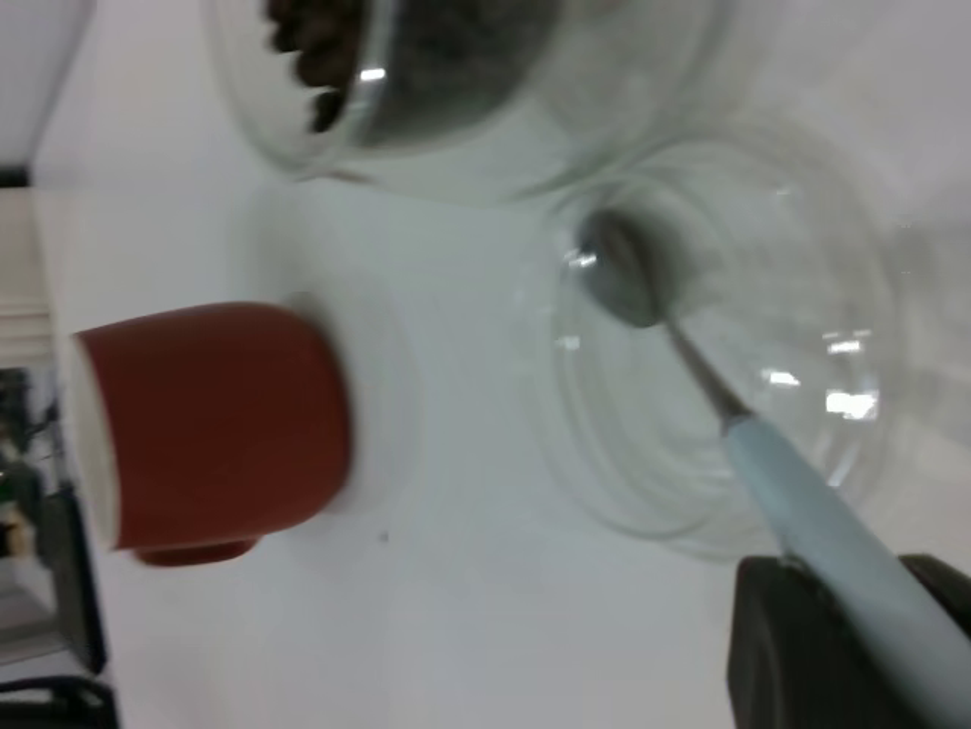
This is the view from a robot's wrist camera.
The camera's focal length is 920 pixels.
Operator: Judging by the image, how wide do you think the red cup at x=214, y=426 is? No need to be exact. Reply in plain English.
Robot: The red cup at x=214, y=426 measures 11 cm across.
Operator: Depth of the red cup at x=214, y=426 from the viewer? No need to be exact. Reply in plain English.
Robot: The distance from the camera to the red cup at x=214, y=426 is 32 cm.
